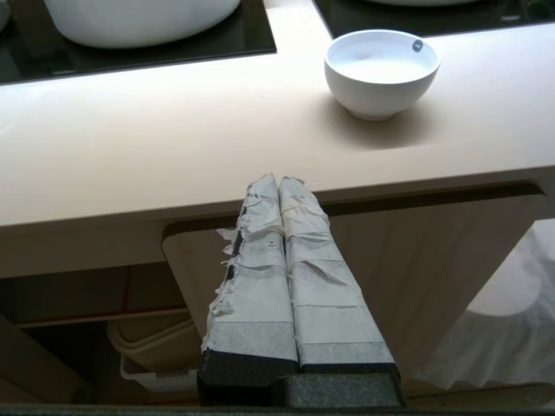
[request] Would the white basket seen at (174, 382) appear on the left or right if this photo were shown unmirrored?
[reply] Left.
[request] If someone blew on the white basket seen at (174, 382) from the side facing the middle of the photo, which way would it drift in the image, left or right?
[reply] Left.
